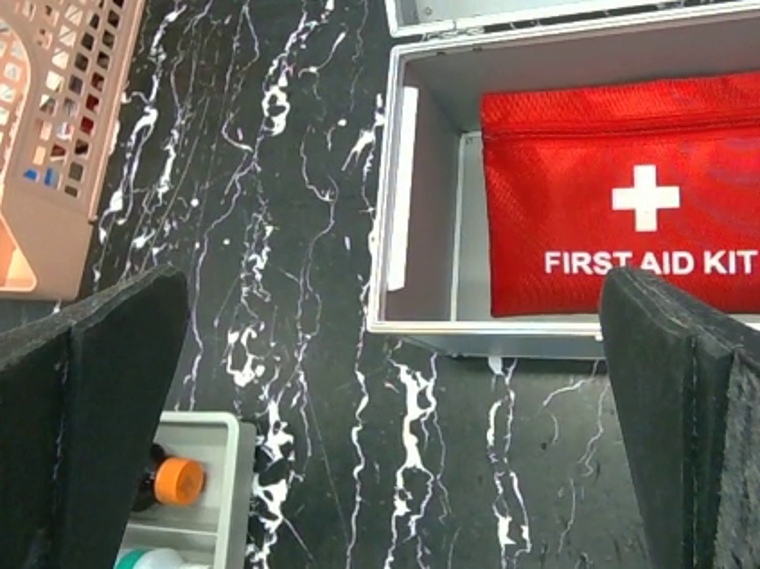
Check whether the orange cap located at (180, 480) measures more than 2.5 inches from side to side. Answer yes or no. no
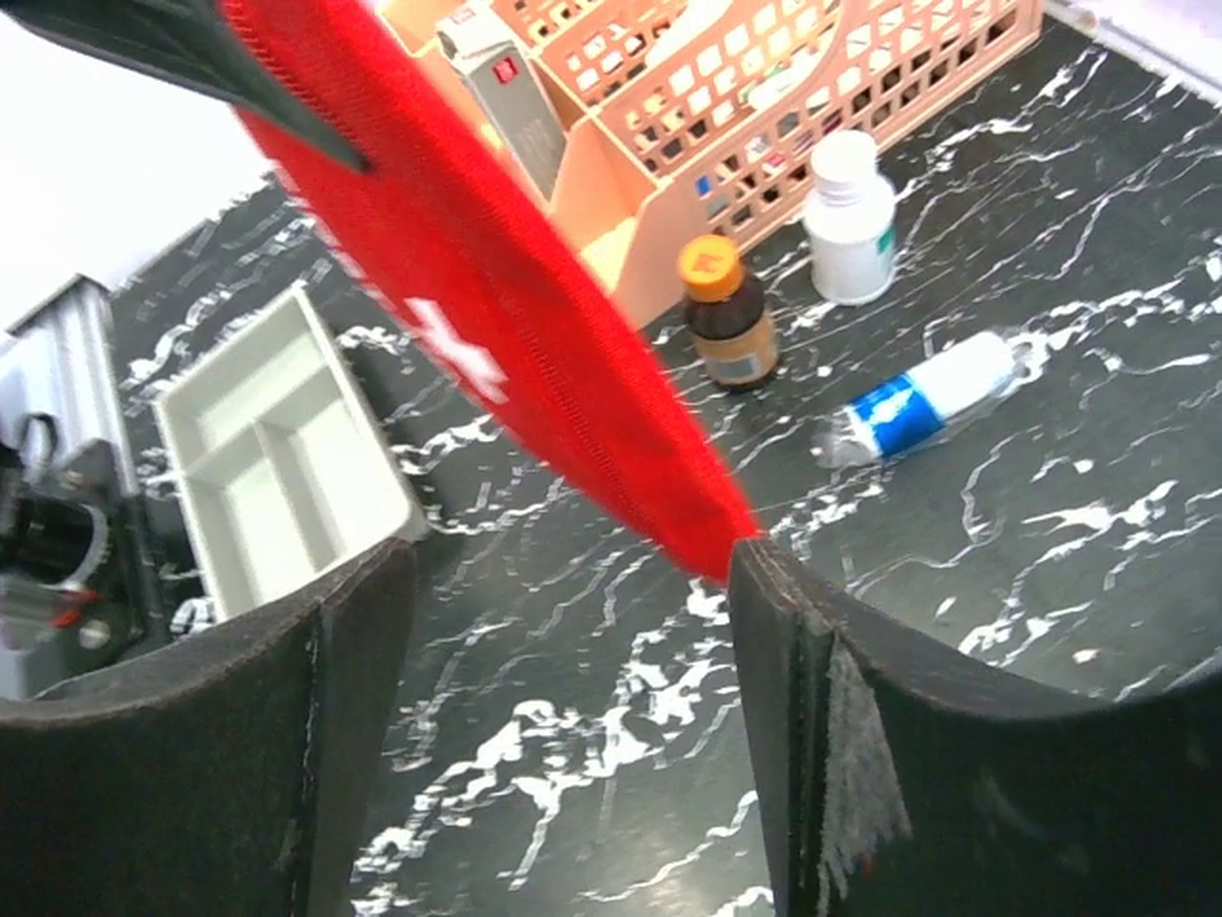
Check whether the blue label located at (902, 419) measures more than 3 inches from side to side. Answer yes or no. no
